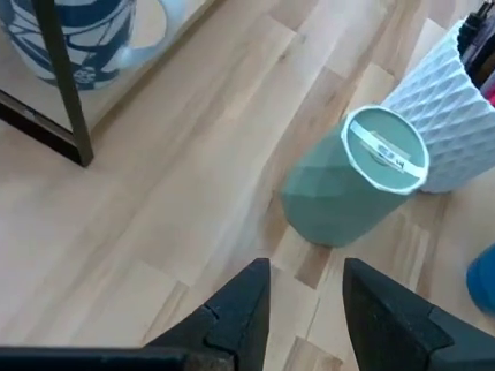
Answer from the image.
[INFO] the green mug seen at (360, 172) grip opening: 7 cm
[INFO] Euclidean distance the blue-and-white patterned mug seen at (97, 21) to the green mug seen at (360, 172): 17 cm
[INFO] depth reading for the pen cup seen at (473, 137): 30 cm
[INFO] farther one between the green mug seen at (360, 172) and the blue-and-white patterned mug seen at (97, 21): the green mug
